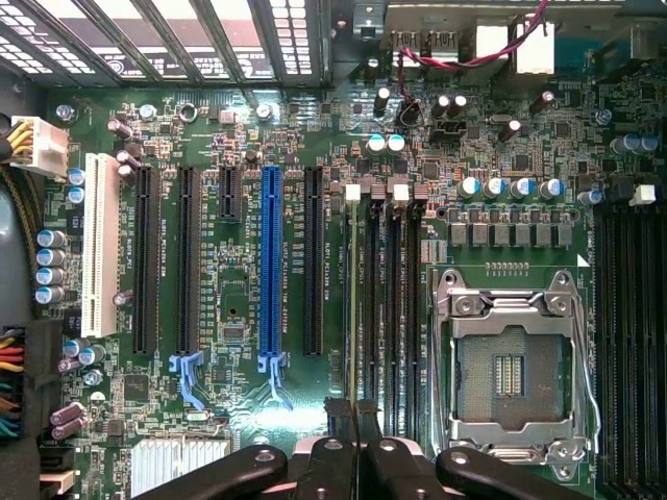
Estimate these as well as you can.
Give the depth of the metal CPU socket located at (511, 365) relative to the camera.
~19.9cm

Is the ram located at (350, 313) less than 34cm out from the lens? Write 1 for yes and 0 for no.
1

What's the distance to the surface at (176, 325) from the camera position?
~20.0cm

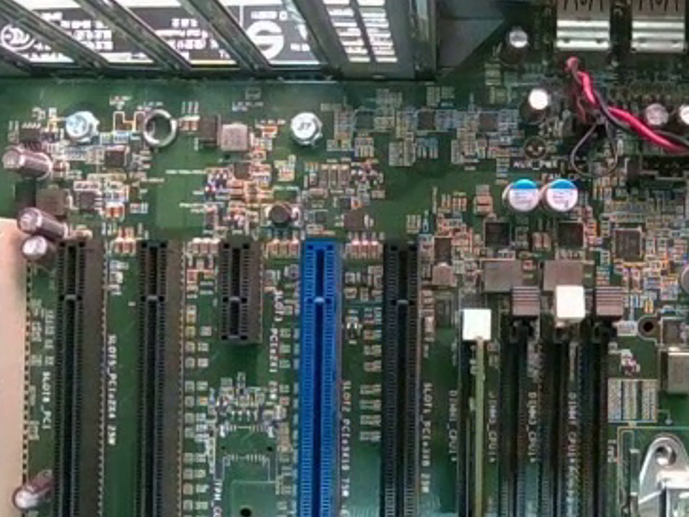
Give the depth of the surface at (588, 216) relative to the camera.
~18.5cm

Is the motherboard located at (214, 176) less than 30cm out from the lens? Write 1 for yes and 0 for no.
1

What's the distance to the surface at (350, 510) from the camera position?
~19.1cm

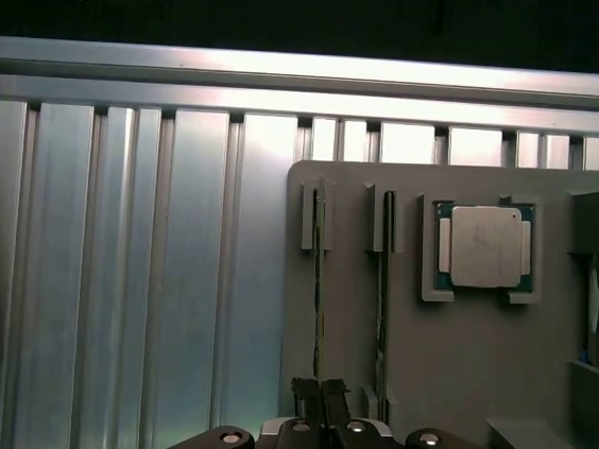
Give the depth of the ram located at (320, 278) relative to the camera.
~22.7cm

Is the grey holder tray located at (471, 364) less than 10cm out from the lens? Write 1 for yes and 0 for no.
0

What's the distance to the surface at (329, 16) from the camera position?
~109.9cm

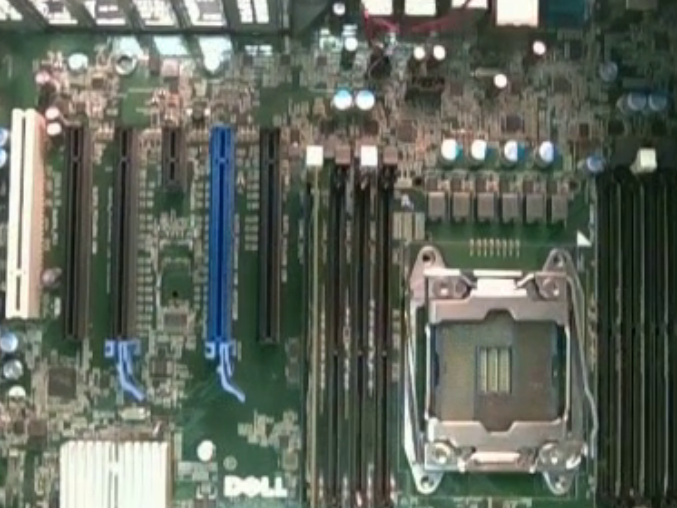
Give the depth of the socket located at (496, 371) relative to the camera.
~30.3cm

Is the surface at (641, 311) less than 70cm out from the lens? Write 1 for yes and 0 for no.
1

What's the distance to the surface at (195, 278) from the camera position?
~30.2cm

